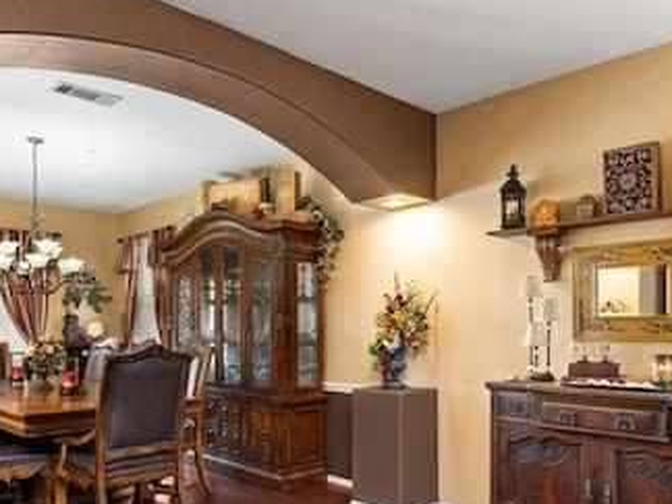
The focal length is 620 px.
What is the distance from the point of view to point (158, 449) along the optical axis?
3.38 meters

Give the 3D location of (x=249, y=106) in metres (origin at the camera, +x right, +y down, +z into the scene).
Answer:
(-0.48, -0.77, 3.45)

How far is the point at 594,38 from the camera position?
134 inches

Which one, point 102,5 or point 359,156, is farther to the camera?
point 359,156

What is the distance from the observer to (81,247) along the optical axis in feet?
24.0

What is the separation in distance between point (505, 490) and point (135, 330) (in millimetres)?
5008

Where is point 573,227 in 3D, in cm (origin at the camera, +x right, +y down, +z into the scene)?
(131, -12, 361)

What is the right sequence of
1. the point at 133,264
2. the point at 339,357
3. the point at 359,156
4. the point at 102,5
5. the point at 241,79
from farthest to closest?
1. the point at 133,264
2. the point at 339,357
3. the point at 359,156
4. the point at 241,79
5. the point at 102,5

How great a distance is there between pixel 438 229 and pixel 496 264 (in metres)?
0.52

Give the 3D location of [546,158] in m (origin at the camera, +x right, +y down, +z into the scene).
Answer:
(1.24, -0.53, 3.89)

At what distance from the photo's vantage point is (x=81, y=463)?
3265 mm

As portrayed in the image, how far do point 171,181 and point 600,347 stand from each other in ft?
14.1

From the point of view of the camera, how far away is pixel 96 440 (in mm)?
3150

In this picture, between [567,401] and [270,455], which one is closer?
[567,401]

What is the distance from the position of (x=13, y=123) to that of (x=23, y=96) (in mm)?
586

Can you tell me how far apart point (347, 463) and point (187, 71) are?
3101mm

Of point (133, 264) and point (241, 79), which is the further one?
point (133, 264)

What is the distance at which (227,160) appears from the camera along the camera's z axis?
18.2 feet

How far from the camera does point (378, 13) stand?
3.09m

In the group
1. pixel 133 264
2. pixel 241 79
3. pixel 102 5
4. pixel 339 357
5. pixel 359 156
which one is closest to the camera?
pixel 102 5

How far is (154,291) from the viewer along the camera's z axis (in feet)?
21.9

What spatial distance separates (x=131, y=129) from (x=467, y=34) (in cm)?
257

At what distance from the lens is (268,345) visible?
185 inches
